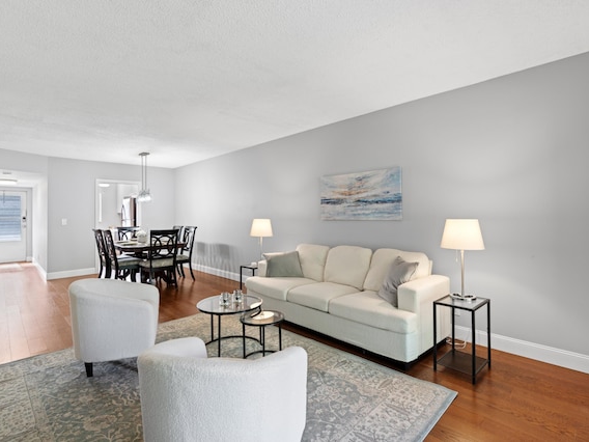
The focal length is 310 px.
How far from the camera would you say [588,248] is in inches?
98.3

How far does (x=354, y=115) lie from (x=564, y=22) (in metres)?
2.17

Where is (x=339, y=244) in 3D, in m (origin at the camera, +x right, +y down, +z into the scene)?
(0.61, 0.32, 4.27)

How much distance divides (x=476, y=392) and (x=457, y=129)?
236cm

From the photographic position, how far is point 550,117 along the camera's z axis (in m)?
2.65

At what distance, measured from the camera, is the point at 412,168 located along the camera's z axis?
350 centimetres

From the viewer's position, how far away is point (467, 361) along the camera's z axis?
2674 millimetres

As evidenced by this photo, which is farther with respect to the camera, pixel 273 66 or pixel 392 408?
pixel 273 66

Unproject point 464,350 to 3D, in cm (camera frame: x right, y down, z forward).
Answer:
(160, 122, 297)

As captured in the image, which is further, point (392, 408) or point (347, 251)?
point (347, 251)

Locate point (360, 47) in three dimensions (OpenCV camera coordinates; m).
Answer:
(0.50, -1.32, 2.38)

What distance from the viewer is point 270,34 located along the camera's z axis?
2.20 metres

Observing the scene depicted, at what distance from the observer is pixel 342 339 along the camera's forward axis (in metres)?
3.00

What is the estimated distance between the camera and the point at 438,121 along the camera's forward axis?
3288 mm

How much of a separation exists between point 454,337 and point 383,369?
91 centimetres

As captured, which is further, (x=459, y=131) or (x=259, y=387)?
(x=459, y=131)

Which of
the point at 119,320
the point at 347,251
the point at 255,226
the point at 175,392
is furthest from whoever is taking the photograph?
the point at 255,226

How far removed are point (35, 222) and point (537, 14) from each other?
1063 centimetres

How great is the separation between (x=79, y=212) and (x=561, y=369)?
26.4 ft

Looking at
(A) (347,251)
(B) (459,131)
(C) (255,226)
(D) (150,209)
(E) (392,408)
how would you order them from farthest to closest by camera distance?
1. (D) (150,209)
2. (C) (255,226)
3. (A) (347,251)
4. (B) (459,131)
5. (E) (392,408)

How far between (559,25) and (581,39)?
1.19 feet

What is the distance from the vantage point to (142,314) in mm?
2523

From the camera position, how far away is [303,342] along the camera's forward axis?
310 cm
